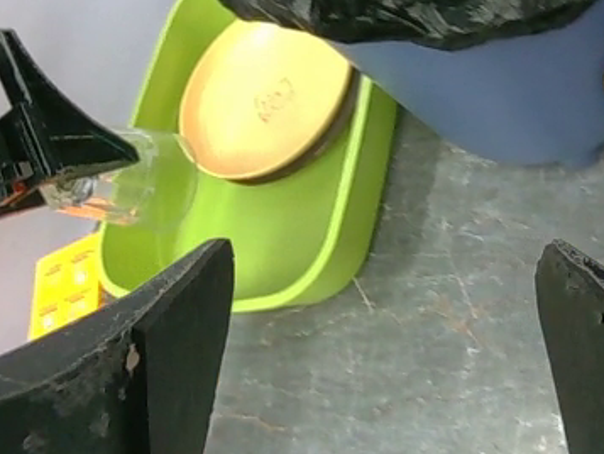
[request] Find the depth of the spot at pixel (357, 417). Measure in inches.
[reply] 20.0 inches
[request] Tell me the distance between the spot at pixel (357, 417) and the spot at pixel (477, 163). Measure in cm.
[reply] 21.7 centimeters
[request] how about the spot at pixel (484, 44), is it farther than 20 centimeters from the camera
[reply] yes
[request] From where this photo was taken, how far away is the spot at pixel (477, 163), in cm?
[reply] 51.4 centimeters
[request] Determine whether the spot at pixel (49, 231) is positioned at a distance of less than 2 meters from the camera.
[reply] yes
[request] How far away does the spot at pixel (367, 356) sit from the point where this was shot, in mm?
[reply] 521 millimeters
